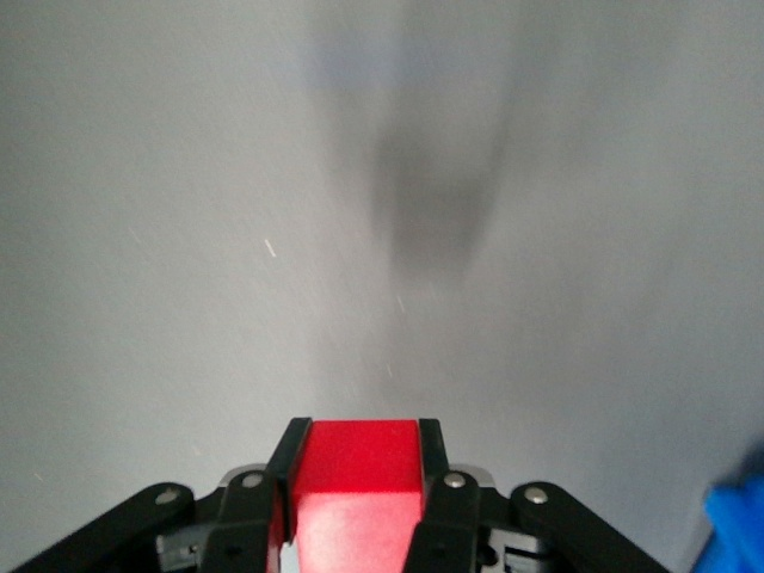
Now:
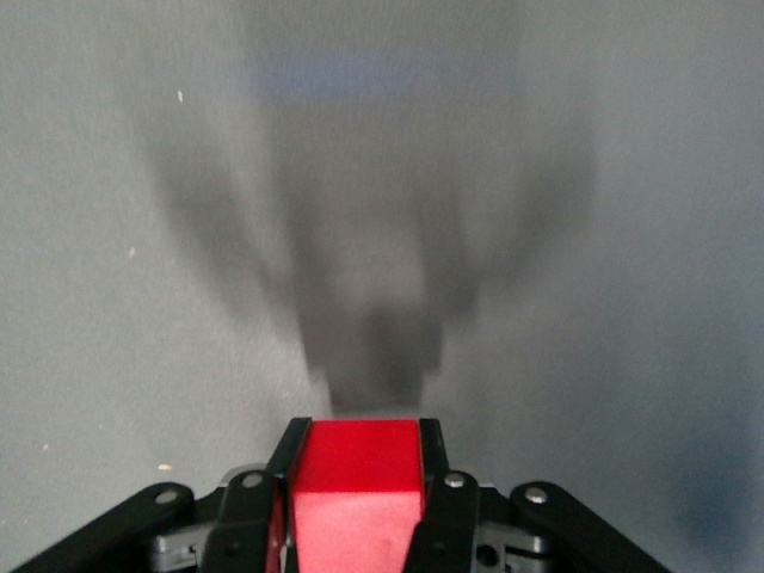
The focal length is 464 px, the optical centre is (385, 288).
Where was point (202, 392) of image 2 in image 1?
hidden
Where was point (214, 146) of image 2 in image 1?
[391, 393]
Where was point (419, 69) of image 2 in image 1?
[509, 385]
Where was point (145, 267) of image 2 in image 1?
hidden
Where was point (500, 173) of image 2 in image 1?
[533, 434]
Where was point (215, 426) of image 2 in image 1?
hidden
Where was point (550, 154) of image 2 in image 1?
[563, 432]
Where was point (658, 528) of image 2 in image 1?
out of view
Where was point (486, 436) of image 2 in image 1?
hidden
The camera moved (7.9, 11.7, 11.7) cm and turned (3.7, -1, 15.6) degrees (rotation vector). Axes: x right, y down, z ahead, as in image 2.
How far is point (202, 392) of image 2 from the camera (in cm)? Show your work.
Same point in image 1: hidden, so can't triangulate
Depth by eye ≈ 17.4 cm
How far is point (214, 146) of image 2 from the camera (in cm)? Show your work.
Same point in image 1: (391, 393)
Lens distortion: small
Without the rotation = (391, 393) rotated by (-3.7, 1, -15.6) degrees = (432, 418)
Shift in y = 418 - 146 = 272 px
Pixels from centre = 418 - 288 = 130 px
Depth = (focal length * move down - pixels from centre * move ahead) / shift = (464 * 11.7 - 130 * 11.7) / 272 = (5428.8 - 1521) / 272 = 3907.8 / 272 = 14.4 cm
